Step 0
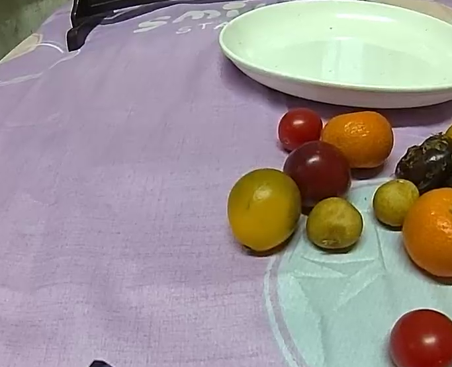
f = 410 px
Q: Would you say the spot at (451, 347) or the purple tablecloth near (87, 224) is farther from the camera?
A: The purple tablecloth near (87, 224).
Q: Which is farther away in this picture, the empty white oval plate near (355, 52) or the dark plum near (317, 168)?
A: The empty white oval plate.
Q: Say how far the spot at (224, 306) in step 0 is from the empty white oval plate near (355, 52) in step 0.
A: 0.308 metres.
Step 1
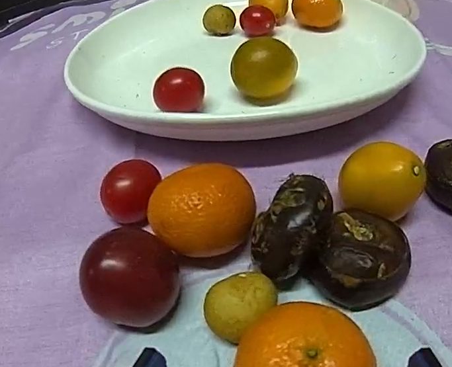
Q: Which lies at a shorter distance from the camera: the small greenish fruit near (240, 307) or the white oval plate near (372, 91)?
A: The small greenish fruit.
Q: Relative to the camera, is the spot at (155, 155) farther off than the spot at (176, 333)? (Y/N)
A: Y.
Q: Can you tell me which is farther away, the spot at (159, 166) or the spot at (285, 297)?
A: The spot at (159, 166).
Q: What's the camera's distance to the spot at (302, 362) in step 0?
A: 0.159 metres.
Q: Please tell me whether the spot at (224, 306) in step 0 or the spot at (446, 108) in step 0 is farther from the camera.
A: The spot at (446, 108) in step 0.
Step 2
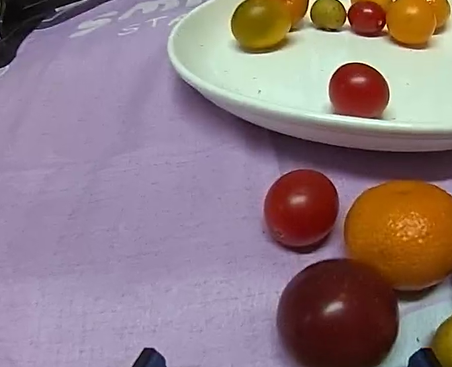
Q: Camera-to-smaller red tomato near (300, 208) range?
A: 0.147 metres.
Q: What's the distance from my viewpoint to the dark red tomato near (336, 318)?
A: 0.104 metres.
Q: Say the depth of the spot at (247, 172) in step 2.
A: 0.196 metres.
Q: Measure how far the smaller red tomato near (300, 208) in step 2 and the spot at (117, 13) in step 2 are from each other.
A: 0.357 metres.
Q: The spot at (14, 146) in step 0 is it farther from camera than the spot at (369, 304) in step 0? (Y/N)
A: Y.
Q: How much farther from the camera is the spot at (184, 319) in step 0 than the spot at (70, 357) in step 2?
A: 0.046 metres.
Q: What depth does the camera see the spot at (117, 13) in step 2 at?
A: 0.406 metres.
